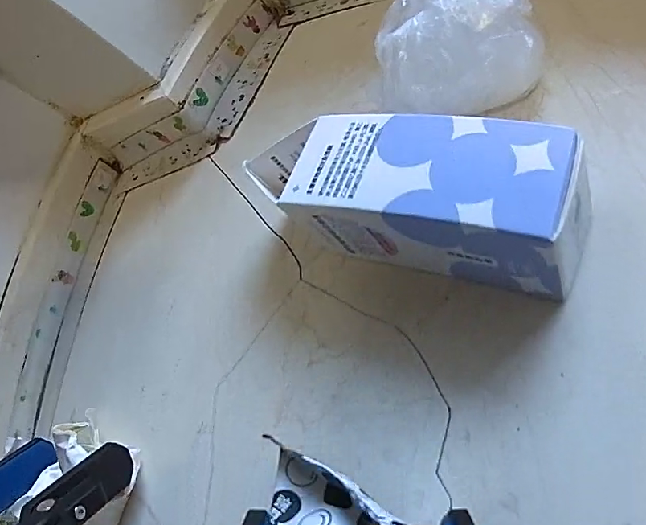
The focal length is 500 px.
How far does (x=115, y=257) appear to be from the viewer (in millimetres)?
262

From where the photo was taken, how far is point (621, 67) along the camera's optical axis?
15.3 cm

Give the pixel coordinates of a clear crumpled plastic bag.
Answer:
(459, 43)

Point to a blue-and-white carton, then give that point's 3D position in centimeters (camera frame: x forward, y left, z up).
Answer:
(435, 203), at (12.2, -2.8, 1.6)

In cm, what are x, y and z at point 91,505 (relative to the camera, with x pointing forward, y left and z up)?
(14.3, 8.3, -7.9)

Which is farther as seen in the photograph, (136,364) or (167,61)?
(167,61)

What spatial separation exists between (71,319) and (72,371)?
0.034m

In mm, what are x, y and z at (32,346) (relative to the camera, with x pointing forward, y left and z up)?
(248, 170, -38)

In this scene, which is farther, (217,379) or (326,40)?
(326,40)

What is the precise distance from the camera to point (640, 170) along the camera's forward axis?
5.23 inches

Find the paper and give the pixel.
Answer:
(78, 453)

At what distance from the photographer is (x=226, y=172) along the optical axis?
0.775 ft

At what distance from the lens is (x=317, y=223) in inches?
6.12

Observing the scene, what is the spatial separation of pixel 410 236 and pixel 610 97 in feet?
0.315

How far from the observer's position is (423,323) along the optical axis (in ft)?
0.488

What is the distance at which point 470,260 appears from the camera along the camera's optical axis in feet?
0.435

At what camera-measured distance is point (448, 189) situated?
0.400ft

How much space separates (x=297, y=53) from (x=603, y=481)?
245mm

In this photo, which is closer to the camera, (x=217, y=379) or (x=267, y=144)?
(x=217, y=379)
